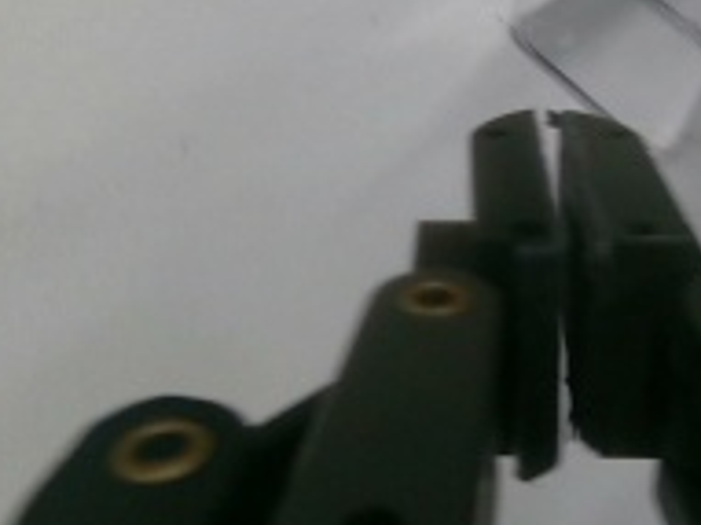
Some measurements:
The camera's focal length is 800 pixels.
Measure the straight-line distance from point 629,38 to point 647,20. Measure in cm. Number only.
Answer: 1
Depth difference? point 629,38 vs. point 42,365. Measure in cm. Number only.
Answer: 3
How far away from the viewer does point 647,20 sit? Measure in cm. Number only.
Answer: 21
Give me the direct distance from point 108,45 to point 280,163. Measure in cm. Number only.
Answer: 6
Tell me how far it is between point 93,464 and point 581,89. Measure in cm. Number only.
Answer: 16
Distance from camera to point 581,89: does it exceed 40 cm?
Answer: Nope
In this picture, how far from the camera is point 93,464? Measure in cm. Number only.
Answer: 7
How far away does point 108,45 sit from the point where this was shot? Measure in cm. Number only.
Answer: 22
